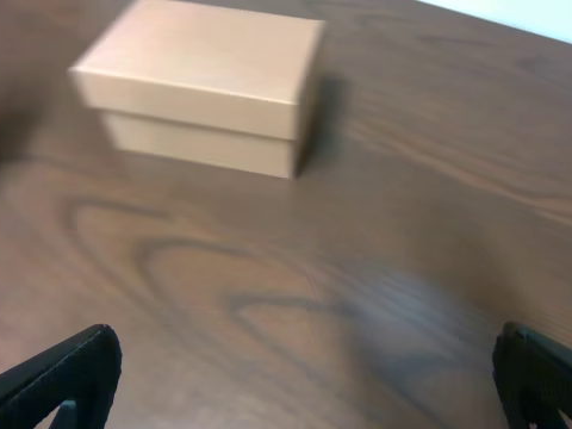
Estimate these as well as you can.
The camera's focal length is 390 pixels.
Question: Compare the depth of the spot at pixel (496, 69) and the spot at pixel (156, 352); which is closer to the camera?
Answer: The spot at pixel (156, 352)

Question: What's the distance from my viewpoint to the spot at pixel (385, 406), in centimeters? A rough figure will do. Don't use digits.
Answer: Twenty-eight centimetres

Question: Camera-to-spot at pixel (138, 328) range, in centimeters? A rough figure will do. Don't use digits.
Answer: Thirty-one centimetres

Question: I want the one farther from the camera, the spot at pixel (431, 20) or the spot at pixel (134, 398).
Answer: The spot at pixel (431, 20)

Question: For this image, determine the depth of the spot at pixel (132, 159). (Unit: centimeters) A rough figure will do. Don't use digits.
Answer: Forty-two centimetres

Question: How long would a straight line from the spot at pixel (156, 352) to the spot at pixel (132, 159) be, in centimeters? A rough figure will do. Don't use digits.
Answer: Twenty-one centimetres

